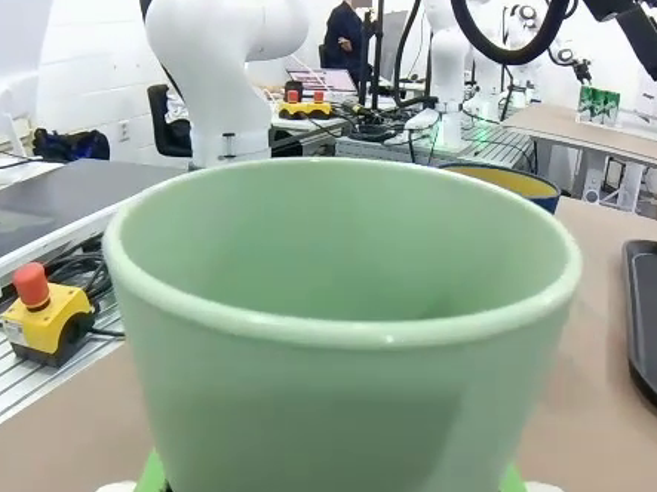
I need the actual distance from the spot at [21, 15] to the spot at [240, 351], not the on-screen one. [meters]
Approximately 1.348 meters.

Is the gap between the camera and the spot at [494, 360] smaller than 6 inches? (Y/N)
Y

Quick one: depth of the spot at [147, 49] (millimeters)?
It's about 2955 millimeters away.

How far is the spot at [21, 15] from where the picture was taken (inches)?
That's 41.4 inches.

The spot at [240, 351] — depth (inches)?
The camera is 2.4 inches from the spot at [240, 351].

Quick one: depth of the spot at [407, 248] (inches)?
Roughly 5.1 inches from the viewpoint.

